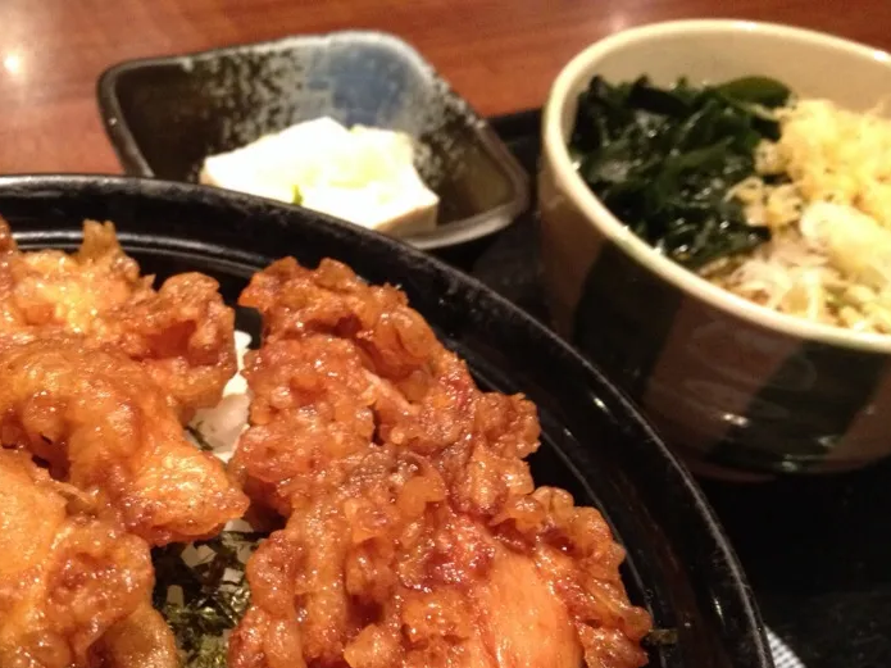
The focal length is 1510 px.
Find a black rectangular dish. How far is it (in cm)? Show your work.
Position in the image: (313, 89)
Opposite edges: (101, 81), (517, 162)
Size in pixels = √((517 - 101)² + (162 - 81)²) = 424 px
Physical size ≈ 11.5 cm
Distance = focal length × physical size / size in pixels = 1510 × 11.5 / 424 = 41.0 cm
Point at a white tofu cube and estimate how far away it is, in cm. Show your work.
Position in the image: (332, 175)
Opposite edges: (209, 157), (435, 195)
Size in pixels = √((435 - 209)² + (195 - 157)²) = 229 px
Physical size ≈ 5.9 cm
Distance = focal length × physical size / size in pixels = 1510 × 5.9 / 229 = 38.9 cm
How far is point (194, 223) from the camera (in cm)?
29.5
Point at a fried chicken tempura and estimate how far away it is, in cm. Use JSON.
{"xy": [55, 301], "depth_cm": 26.9}
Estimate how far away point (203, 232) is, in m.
0.295
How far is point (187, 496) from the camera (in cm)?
24.5
